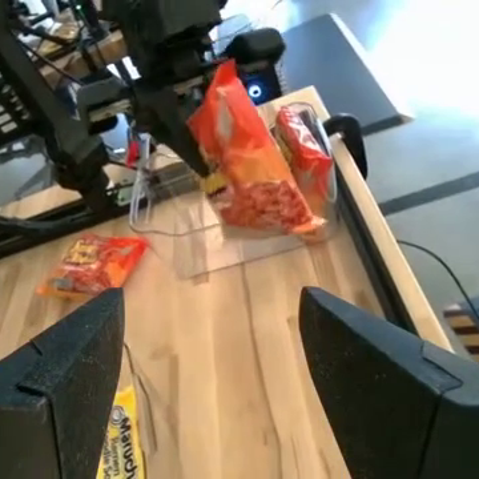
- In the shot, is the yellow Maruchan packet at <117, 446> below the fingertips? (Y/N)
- Y.
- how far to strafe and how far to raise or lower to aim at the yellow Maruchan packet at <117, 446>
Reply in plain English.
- 72 mm left and 280 mm down should do it.
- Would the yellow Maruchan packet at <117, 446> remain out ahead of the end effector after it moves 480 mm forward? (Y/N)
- N
